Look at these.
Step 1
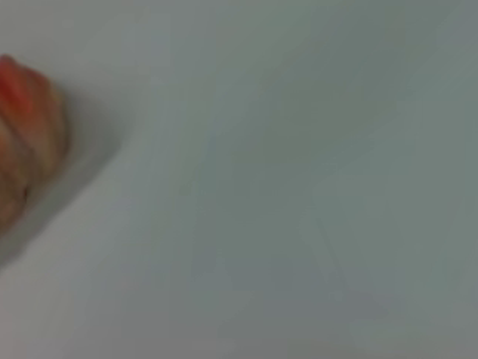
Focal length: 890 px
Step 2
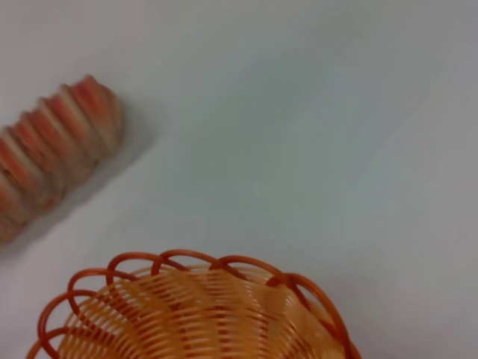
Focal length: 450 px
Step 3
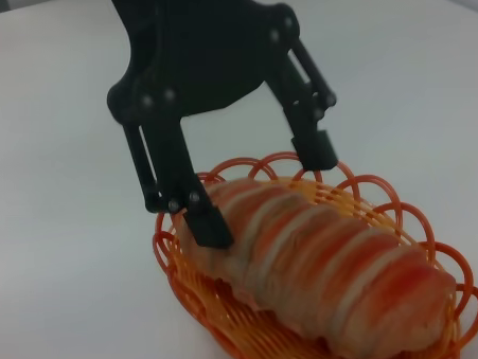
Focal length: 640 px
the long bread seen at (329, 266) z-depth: 25.8 centimeters
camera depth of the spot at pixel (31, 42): 70.5 centimeters
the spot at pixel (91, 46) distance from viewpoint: 67.6 centimeters
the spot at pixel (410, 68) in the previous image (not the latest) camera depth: 30.9 centimeters
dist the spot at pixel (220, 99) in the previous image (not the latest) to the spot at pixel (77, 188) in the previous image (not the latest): 12.0 centimeters
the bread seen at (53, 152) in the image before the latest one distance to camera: 29.9 centimeters
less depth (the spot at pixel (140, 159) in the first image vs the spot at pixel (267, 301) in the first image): the spot at pixel (267, 301) in the first image
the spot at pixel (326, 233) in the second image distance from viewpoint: 27.2 centimeters
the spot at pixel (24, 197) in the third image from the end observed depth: 39.2 centimeters
